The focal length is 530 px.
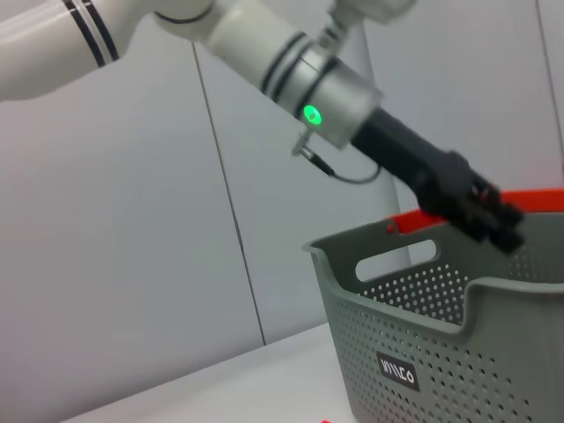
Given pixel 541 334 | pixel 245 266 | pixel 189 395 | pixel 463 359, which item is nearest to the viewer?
pixel 541 334

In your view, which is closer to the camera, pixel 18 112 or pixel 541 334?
pixel 541 334

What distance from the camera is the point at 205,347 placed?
87.9 cm

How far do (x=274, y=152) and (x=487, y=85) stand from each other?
1.197 ft

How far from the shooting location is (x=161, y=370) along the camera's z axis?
2.808 ft

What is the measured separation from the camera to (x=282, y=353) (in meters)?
0.834

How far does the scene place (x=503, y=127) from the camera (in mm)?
647

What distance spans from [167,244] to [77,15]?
45.8 cm

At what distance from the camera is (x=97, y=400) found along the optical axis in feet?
2.697

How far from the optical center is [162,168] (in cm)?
84.1

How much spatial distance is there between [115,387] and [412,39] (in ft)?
2.266

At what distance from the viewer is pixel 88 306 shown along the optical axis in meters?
0.813

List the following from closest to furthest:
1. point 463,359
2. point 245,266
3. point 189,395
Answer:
point 463,359 < point 189,395 < point 245,266

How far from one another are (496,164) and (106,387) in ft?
2.136

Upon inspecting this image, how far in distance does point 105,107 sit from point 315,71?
448 mm

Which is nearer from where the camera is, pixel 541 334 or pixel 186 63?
pixel 541 334

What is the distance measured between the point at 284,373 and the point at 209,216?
27.7 cm

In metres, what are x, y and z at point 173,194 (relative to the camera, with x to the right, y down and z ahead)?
(-0.182, -0.029, 0.848)

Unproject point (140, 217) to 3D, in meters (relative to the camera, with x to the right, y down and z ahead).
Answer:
(-0.229, 0.007, 0.833)

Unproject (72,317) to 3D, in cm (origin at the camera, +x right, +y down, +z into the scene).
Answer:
(-32.2, 15.7, 80.6)

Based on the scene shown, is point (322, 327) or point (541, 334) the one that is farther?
point (322, 327)

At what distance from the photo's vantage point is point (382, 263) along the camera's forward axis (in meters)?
0.977

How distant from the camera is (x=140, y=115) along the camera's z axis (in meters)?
0.826
